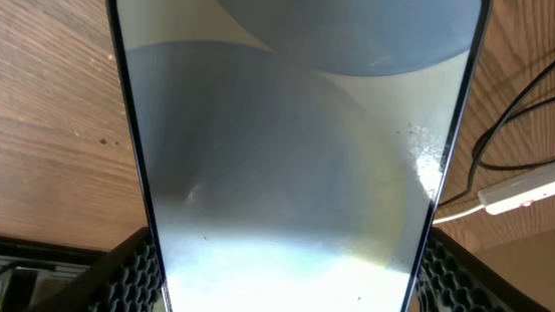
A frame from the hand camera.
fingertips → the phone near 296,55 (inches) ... 2
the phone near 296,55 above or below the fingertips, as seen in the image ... above
